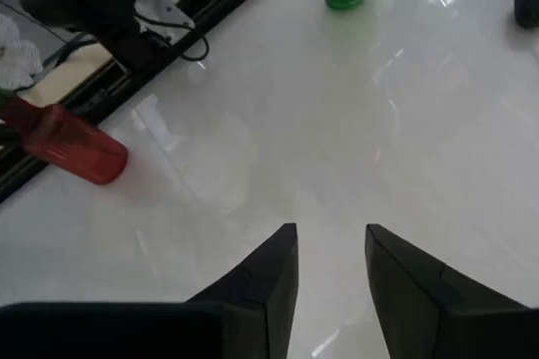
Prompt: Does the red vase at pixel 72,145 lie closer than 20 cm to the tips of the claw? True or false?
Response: False

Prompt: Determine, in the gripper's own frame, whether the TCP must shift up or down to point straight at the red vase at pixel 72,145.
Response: Down

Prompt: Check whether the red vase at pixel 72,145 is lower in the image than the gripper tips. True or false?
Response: False

